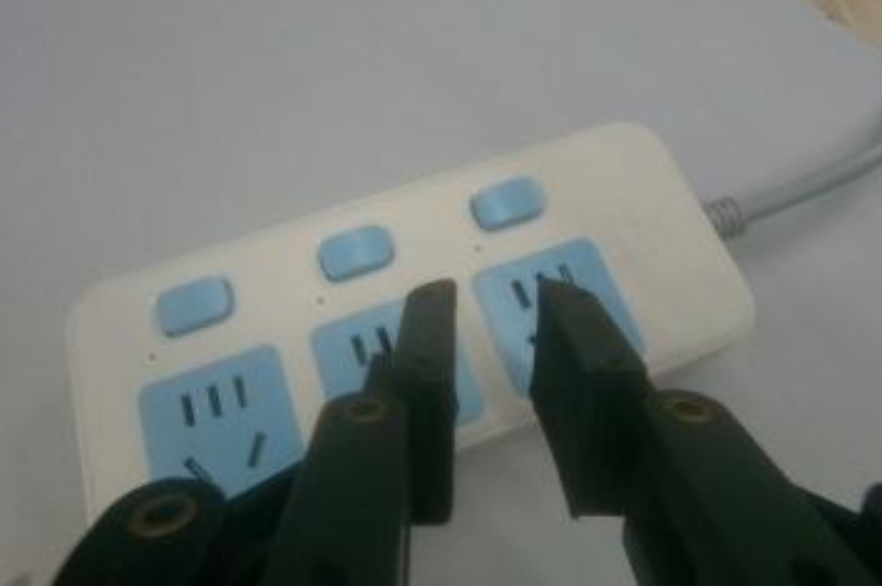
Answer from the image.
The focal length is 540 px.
The camera is separated from the blue sockets @ 214,403 by 0.127 meters.
The real-world width of the switch @ 359,254 is close to 0.013 meters.
The blue sockets @ 214,403 lies at a distance from the switch @ 359,254 of about 0.050 meters.
